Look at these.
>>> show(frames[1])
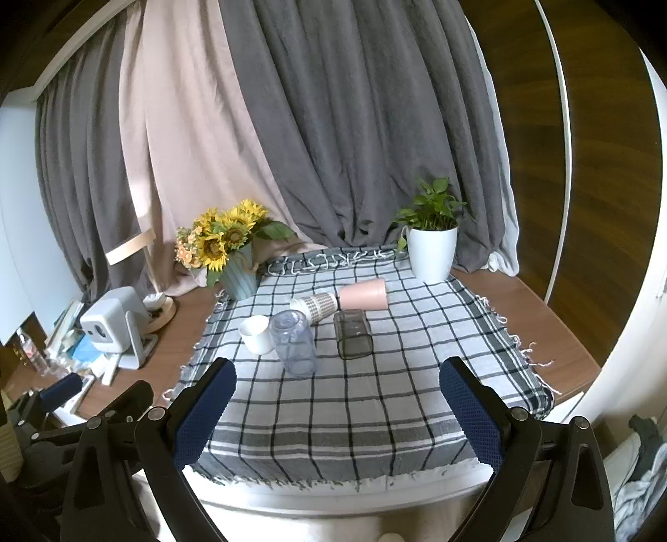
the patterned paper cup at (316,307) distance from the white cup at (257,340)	15.0 cm
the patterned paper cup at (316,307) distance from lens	56.4 cm
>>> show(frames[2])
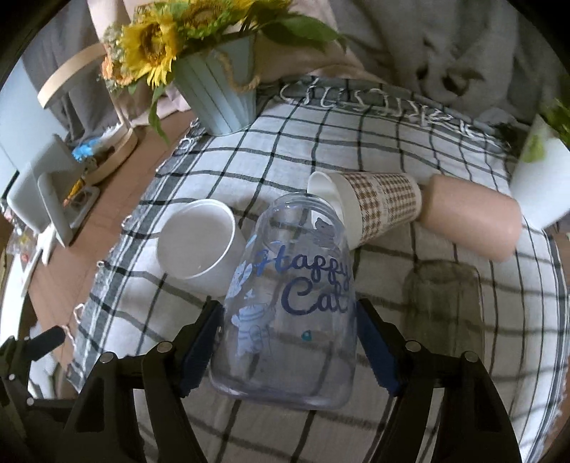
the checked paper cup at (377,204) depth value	15.8 cm
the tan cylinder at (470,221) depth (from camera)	14.9 cm
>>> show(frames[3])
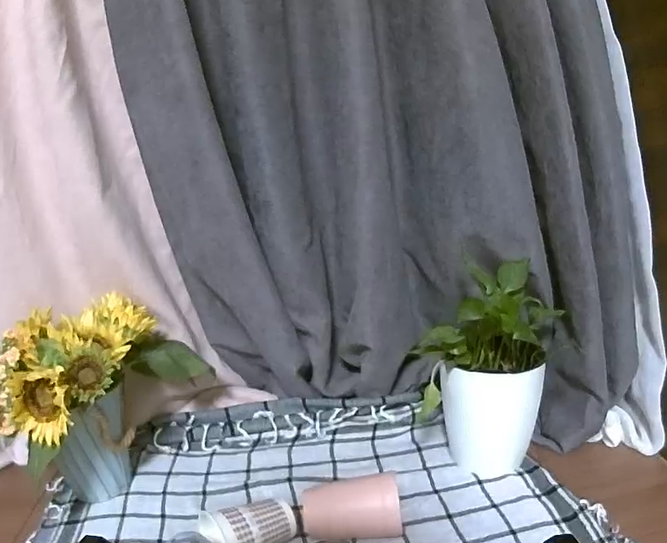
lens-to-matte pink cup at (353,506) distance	48.9 cm
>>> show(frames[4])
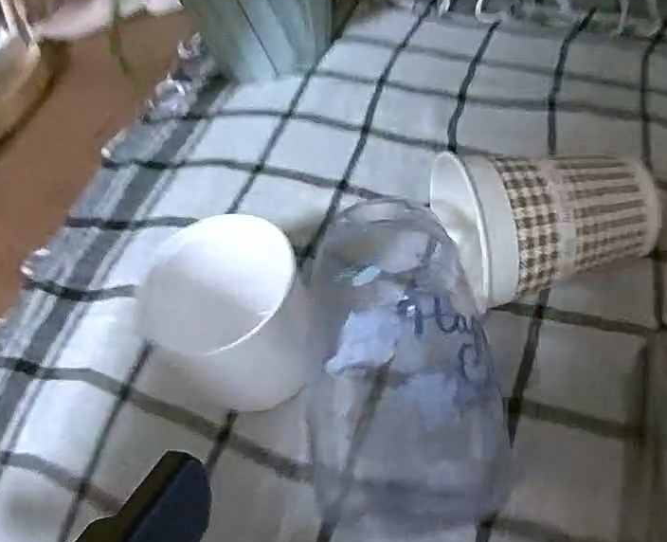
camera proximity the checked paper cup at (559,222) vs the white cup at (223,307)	the checked paper cup
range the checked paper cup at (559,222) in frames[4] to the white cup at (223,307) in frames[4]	14.9 cm
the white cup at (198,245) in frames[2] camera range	18.3 cm
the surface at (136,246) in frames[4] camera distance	33.8 cm
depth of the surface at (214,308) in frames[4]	25.6 cm
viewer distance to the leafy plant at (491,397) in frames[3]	56.7 cm
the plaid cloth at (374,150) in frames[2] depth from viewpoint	26.8 cm
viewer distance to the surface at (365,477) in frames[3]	51.3 cm
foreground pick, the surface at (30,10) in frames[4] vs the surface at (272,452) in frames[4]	the surface at (272,452) in frames[4]
